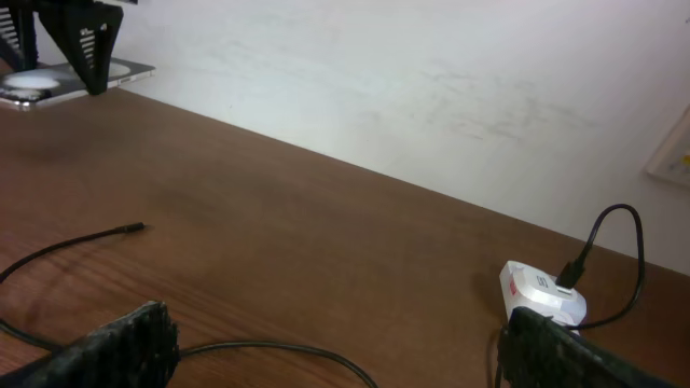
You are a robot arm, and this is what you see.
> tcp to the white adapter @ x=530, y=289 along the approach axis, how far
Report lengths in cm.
Counting only the direction the gripper points, the white adapter @ x=530, y=289 is ahead of the jaw tips by 19.7 cm.
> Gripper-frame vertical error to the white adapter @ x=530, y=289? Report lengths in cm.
The up/down move of the end effector in its own frame that lines it up with the white adapter @ x=530, y=289 is 15.3 cm down.
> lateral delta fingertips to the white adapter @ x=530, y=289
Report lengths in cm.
For the fingers to line up with the white adapter @ x=530, y=289, the hand should shift 18.1 cm right.
